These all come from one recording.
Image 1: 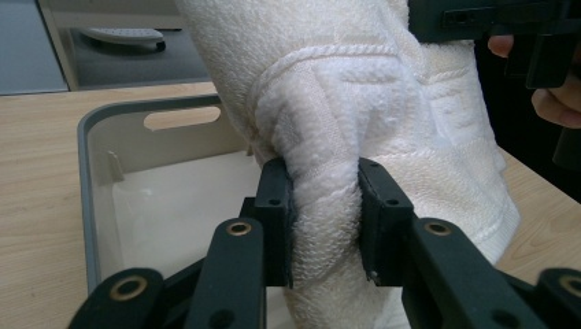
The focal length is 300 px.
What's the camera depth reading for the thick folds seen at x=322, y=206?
The depth is 8.7 centimeters.
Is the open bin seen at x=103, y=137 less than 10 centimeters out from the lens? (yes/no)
No.
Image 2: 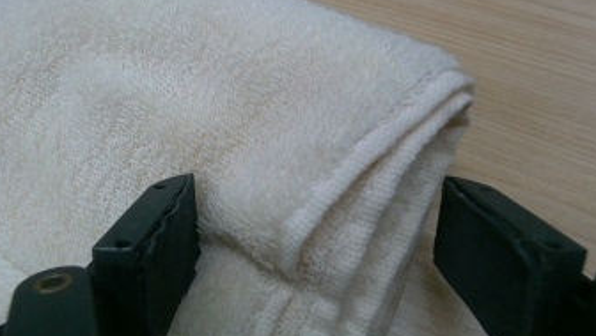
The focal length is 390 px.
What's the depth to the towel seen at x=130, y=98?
9.4 centimeters or so.
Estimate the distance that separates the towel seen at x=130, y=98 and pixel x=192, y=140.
Close to 2.4 centimeters.
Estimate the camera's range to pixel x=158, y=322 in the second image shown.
Looks like 6.2 centimeters.
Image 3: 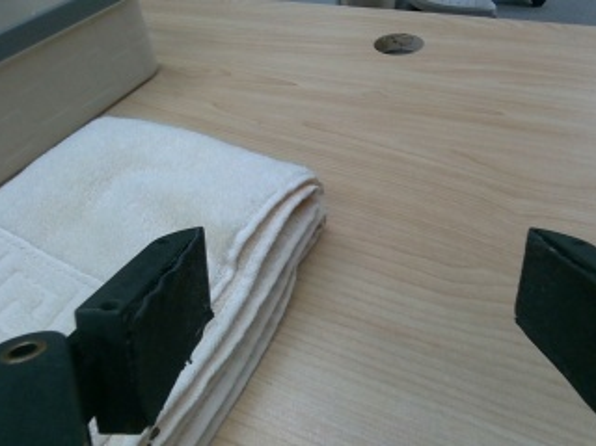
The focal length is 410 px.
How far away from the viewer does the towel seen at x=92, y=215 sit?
That's 20.2 centimeters.
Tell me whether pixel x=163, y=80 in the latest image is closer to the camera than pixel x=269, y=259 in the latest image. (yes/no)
No.
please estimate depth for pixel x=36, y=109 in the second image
9.8 centimeters.
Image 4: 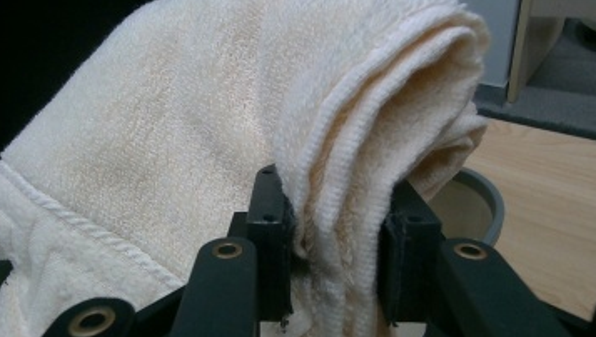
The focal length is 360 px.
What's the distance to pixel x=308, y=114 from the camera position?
8.3 centimeters, roughly.
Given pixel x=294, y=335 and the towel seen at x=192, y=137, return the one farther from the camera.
The towel seen at x=192, y=137, I'd say.
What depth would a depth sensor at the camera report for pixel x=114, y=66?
Roughly 12.3 centimeters.
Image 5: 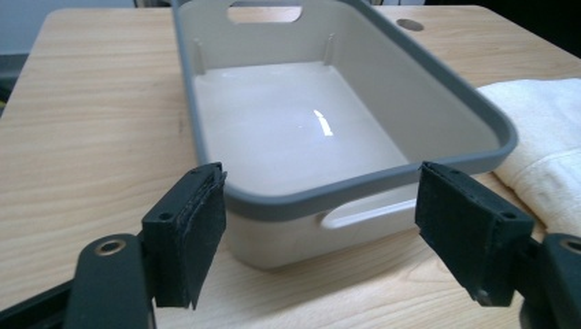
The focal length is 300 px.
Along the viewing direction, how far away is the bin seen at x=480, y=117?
It's roughly 20.6 centimeters from the lens.
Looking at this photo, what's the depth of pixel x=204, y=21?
Depth: 30.7 centimeters.
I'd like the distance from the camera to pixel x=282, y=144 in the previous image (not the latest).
Pixel x=282, y=144 in the previous image (not the latest) sits about 8.9 centimeters away.
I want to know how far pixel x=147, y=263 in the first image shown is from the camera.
Looks like 27.1 centimeters.
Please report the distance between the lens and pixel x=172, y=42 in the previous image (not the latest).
11.9 centimeters, roughly.
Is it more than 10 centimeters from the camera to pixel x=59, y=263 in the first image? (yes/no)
Yes.
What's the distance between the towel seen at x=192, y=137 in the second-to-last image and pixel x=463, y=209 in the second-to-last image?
My estimate is 20.9 centimeters.
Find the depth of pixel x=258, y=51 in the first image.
Depth: 9.2 centimeters.
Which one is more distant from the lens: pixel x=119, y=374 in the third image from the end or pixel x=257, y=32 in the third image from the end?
Looks like pixel x=257, y=32 in the third image from the end.
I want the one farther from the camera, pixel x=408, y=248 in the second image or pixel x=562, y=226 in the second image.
Looks like pixel x=562, y=226 in the second image.
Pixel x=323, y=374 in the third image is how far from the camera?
I'd estimate 17.8 centimeters.
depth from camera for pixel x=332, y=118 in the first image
9.0 centimeters or so.
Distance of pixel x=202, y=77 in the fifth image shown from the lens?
Approximately 33.3 centimeters.
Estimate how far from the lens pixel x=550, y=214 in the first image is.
43.3 centimeters, roughly.
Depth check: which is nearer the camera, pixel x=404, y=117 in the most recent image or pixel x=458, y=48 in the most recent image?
Pixel x=404, y=117 in the most recent image is nearer.
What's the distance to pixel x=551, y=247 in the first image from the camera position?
Roughly 38.5 centimeters.
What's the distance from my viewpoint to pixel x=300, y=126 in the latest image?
29.7 centimeters from the camera.
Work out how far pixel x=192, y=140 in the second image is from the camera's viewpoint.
8.4 centimeters or so.
